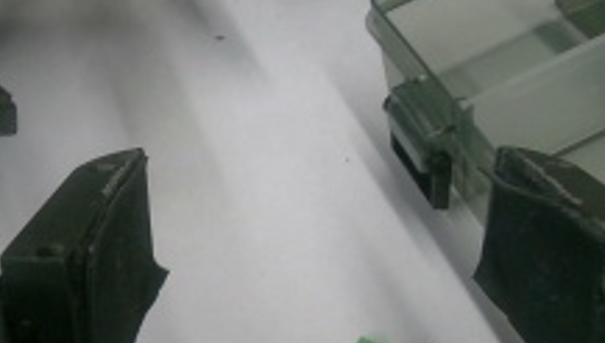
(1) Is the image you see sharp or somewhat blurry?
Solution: Somewhat blurry
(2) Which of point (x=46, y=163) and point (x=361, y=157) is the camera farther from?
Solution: point (x=46, y=163)
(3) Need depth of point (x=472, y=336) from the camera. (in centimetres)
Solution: 15.4 centimetres
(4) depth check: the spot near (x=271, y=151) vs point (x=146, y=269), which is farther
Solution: the spot near (x=271, y=151)
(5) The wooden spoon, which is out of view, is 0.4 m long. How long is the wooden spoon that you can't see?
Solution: 0.4 m
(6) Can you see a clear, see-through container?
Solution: Yes, at the upper right
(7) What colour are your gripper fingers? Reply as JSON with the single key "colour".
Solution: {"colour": "black"}
